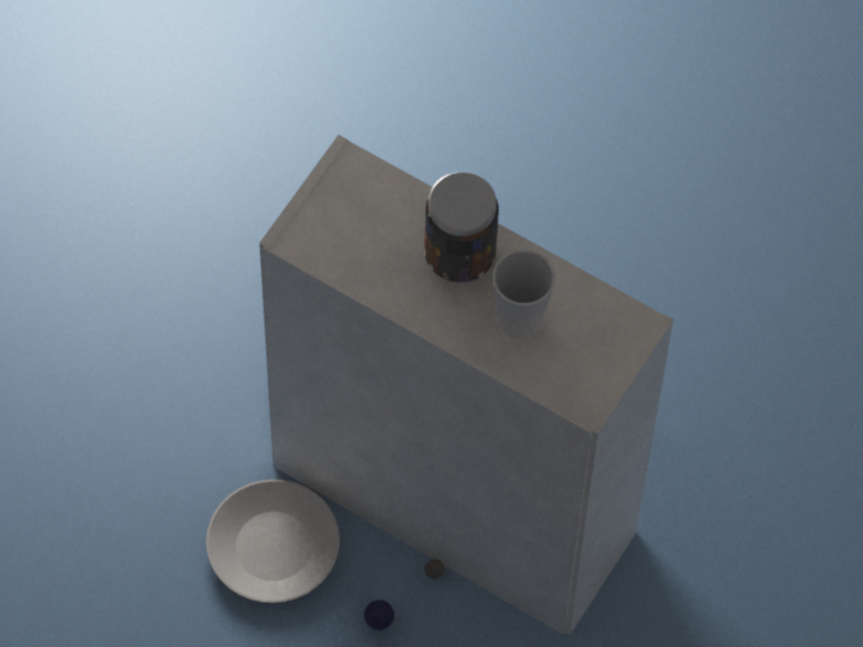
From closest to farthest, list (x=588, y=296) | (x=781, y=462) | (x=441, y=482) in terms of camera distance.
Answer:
(x=588, y=296) → (x=441, y=482) → (x=781, y=462)

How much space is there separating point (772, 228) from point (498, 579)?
0.677m

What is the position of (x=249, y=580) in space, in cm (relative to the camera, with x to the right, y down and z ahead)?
(-24.0, 33.8, 463.5)

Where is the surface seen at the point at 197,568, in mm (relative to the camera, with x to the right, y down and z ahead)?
(-310, 324, 4650)

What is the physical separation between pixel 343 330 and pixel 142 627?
62.6cm

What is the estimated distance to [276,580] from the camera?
15.224 feet

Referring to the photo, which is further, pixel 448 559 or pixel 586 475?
pixel 448 559

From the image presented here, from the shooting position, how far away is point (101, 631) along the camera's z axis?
4609 millimetres

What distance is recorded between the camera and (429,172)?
4919 millimetres

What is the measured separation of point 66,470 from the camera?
4.710 meters

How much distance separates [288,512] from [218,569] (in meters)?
0.127

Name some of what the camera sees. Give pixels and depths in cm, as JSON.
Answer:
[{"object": "ball", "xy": [378, 615], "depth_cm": 458.4}]

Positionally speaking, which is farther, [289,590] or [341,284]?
[289,590]

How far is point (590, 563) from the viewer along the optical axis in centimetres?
446.9

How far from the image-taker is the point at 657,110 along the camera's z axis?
4970 millimetres

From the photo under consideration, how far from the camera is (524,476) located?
4259 mm

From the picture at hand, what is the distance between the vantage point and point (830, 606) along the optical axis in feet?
15.224

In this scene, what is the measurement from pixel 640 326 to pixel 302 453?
67.7cm
